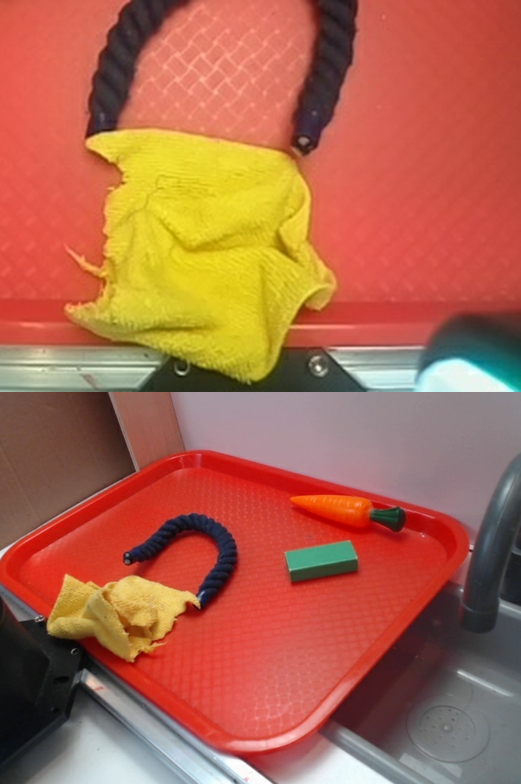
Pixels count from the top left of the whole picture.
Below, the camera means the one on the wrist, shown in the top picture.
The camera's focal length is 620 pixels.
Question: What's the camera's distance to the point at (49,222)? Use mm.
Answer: around 274 millimeters

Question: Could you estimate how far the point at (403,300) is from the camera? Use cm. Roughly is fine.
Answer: around 29 centimeters

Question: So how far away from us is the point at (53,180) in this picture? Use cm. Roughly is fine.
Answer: around 27 centimeters

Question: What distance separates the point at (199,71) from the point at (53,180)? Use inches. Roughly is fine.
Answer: around 3 inches

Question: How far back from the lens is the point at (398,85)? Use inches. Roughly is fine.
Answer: around 12 inches

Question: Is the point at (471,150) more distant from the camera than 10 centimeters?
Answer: yes

